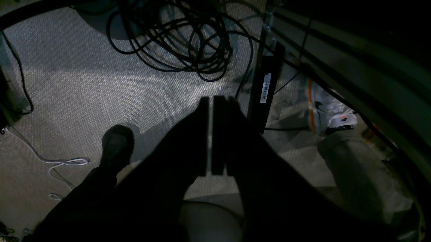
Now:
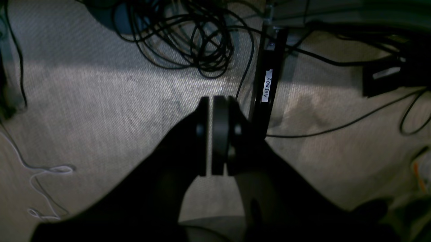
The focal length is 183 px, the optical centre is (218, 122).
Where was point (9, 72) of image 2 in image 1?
[10, 77]
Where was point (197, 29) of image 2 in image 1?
[195, 32]
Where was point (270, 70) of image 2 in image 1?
[269, 74]
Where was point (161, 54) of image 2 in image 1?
[159, 57]
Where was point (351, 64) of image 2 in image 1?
hidden
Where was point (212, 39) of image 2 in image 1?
[211, 41]
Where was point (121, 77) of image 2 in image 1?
[121, 80]
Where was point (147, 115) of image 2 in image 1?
[150, 113]
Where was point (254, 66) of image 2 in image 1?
[253, 66]
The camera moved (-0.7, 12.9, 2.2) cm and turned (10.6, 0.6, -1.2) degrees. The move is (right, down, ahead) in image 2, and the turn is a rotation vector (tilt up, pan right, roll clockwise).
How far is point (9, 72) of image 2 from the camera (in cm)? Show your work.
In image 1: (10, 77)
Lens distortion: too large to triangulate
Estimated depth ≈ 68.3 cm
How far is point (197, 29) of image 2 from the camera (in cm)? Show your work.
In image 1: (195, 32)
Lens distortion: small
Corrected for the turn = (195, 32) rotated by (-10.6, -0.6, 1.2) degrees = (196, 70)
Parallax in y = 70 - 29 = 41 px
Pixels from centre = 70 - 122 = -52 px
Depth = (focal length * move down - pixels from centre * move ahead) / parallax = (183 * 12.9 - (-52) * 2.2) / 41 = (2360.7 - (-114.4)) / 41 = 2475.1 / 41 = 60.4 cm
